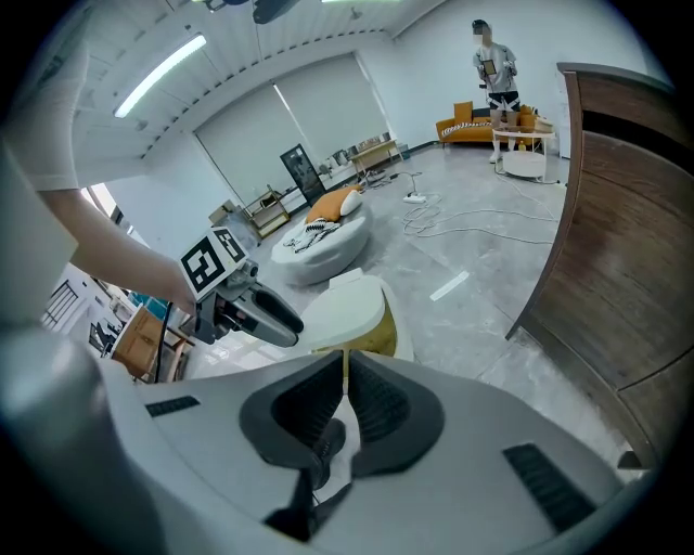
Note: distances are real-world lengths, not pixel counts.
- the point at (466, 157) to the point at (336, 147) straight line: 2.42 m
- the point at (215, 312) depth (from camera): 0.18 m
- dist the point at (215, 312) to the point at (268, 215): 3.37 m
